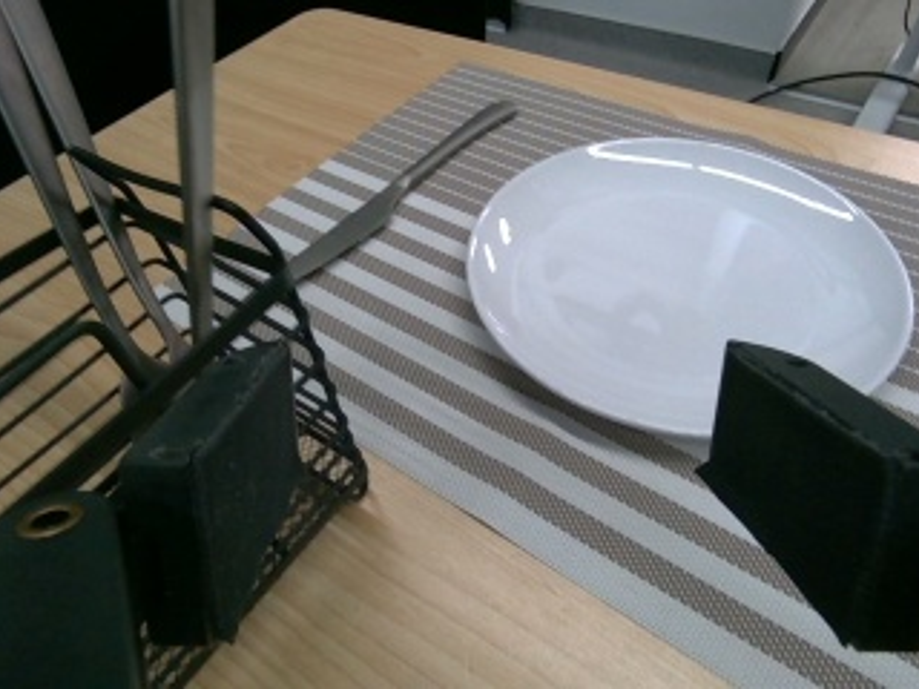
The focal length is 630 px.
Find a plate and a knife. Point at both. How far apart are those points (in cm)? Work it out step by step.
Plate: at (659, 248), depth ≈ 32.2 cm
Knife: at (363, 222), depth ≈ 35.3 cm
Offset across the image ≈ 15.8 cm
Depth offset = 35.3 − 32.2 = 3.1 cm
Total distance = √(offset across the image² + depth offset²) = √(15.8² + 3.1²) = 16.1 cm
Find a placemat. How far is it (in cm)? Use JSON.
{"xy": [584, 486], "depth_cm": 24.6}
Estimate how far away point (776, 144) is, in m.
0.381
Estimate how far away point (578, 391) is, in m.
0.254
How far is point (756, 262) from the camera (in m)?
0.311
